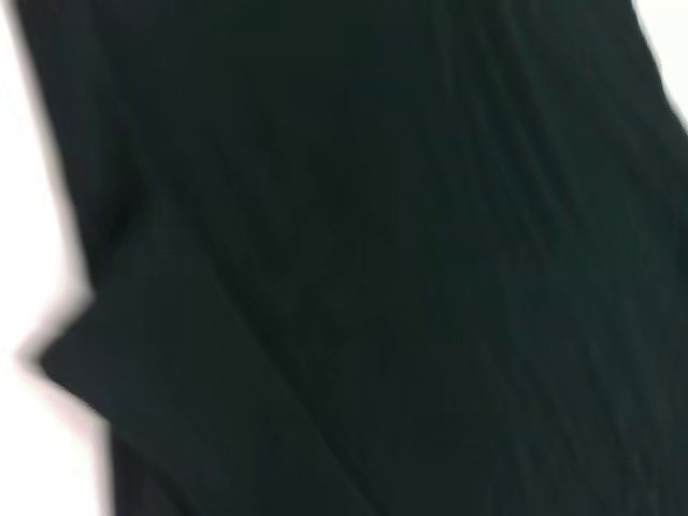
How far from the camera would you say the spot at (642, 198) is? Approx. 486 mm.
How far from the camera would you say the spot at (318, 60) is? Approx. 355 mm.
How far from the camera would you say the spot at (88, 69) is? Approx. 272 mm.
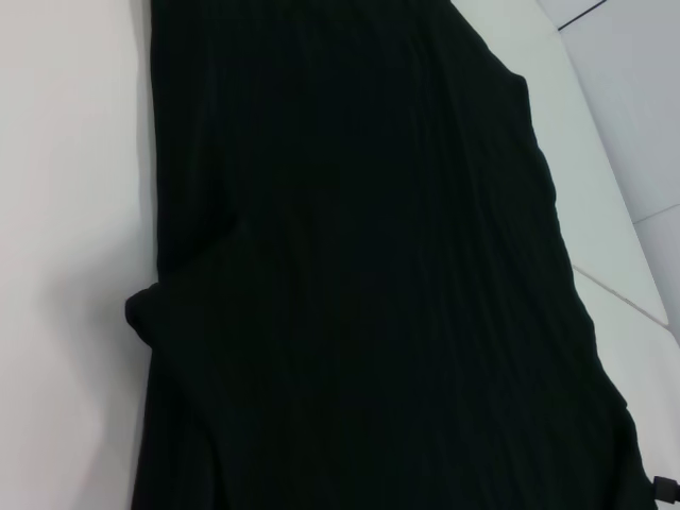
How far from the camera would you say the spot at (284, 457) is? Approx. 257 mm.
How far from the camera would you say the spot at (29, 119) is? Approx. 241 mm.
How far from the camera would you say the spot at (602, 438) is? Approx. 518 mm.
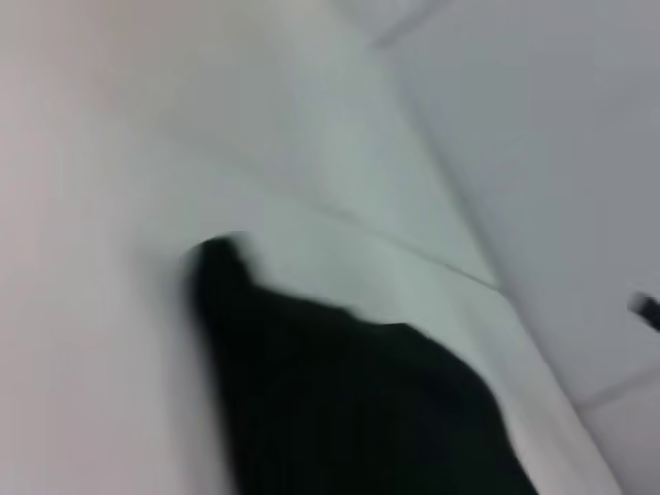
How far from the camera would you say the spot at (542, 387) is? Approx. 834 mm.
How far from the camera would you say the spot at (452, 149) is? Approx. 1099 mm.
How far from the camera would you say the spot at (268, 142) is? Approx. 529 mm.
